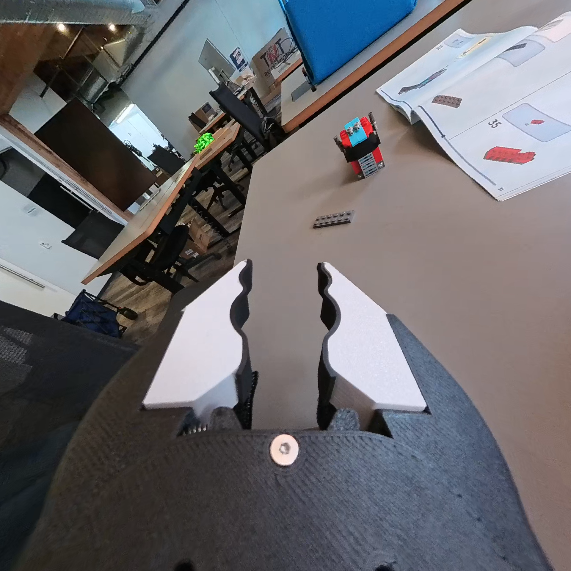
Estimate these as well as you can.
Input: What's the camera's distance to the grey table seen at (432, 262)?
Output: 17.3 cm
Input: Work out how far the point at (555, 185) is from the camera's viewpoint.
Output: 15.5 cm
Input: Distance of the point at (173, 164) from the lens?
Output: 310.0 cm
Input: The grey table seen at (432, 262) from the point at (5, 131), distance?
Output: 683.1 cm
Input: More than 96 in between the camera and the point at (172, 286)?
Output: no
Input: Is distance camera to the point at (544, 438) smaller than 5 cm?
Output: no
